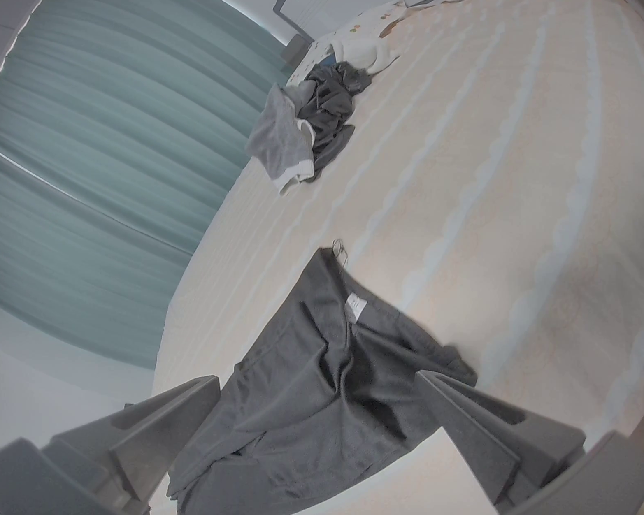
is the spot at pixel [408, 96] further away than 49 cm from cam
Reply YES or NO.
NO
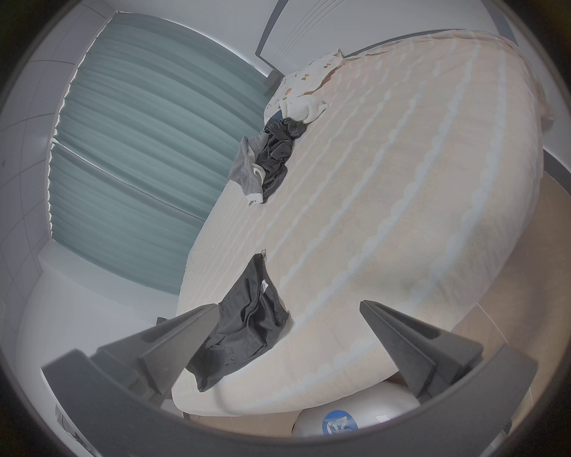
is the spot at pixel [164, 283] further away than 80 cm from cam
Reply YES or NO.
YES
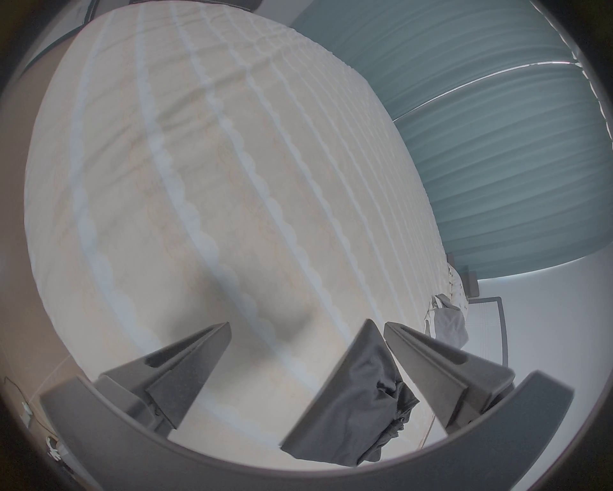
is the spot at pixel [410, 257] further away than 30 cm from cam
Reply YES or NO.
YES
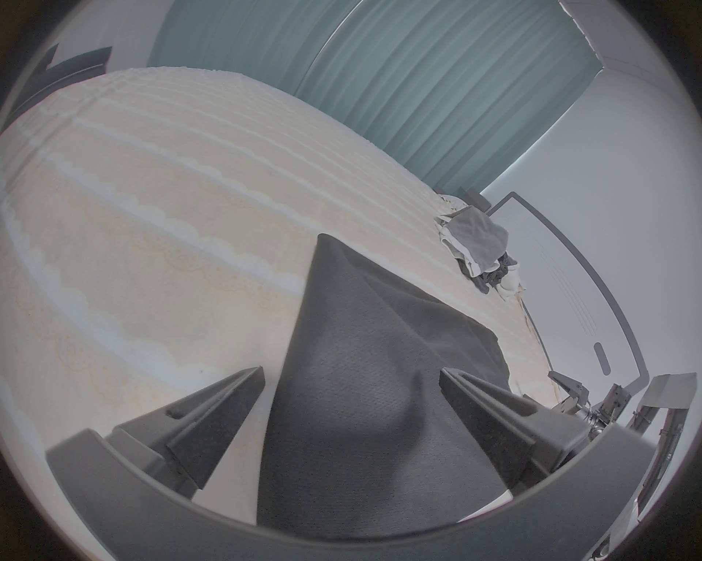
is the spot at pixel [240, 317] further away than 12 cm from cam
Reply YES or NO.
NO
